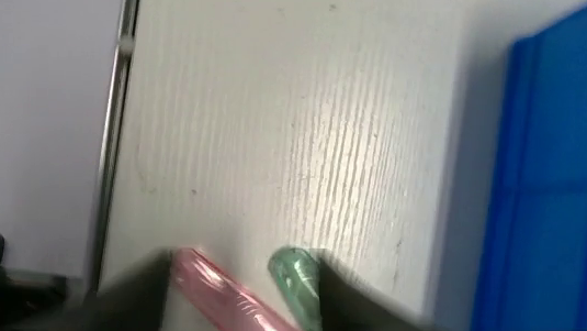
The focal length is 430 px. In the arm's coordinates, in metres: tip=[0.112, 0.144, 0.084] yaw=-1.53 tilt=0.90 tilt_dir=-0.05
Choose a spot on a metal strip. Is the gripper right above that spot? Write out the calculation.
Metal strip: pixel (106, 181)
Where the gripper would land: (232, 244)
Gap right in the image ~ -0.064 m
Gap up in the image ~ 0.032 m
Image right, in the arm's axes = (cos(yaw), sin(yaw)) = (cos(-1.53), sin(-1.53)) = (0.041, -0.999)
Image up, in the arm's axes = (-sin(yaw), cos(yaw)) = (0.999, 0.041)
Move = gap right * image right + gap up * image up = -0.064 * (0.041, -0.999) + 0.032 * (0.999, 0.041) = (0.029, 0.065) m
Goal = tip + move = (0.112, 0.144) + (0.029, 0.065) = (0.141, 0.209) m
Distance to move = sqrt(0.029**2 + 0.065**2) = 0.071 m
Lined up (within 0.02 m)? 0.071 >= 0.02, so no
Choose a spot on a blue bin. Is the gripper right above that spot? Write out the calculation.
Blue bin: pixel (545, 262)
Where the gripper would land: (232, 244)
Gap right in the image ~ 0.135 m
Gap up in the image ~ -0.005 m
Image right, in the arm's axes = (cos(yaw), sin(yaw)) = (cos(-1.53), sin(-1.53)) = (0.041, -0.999)
Image up, in the arm's axes = (-sin(yaw), cos(yaw)) = (0.999, 0.041)
Move = gap right * image right + gap up * image up = 0.135 * (0.041, -0.999) + (-0.005) * (0.999, 0.041) = (0.001, -0.135) m
Goal = tip + move = (0.112, 0.144) + (0.001, -0.135) = (0.113, 0.009) m
Distance to move = sqrt(0.001**2 + (-0.135)**2) = 0.135 m
Lined up (within 0.02 m)? 0.135 >= 0.02, so no
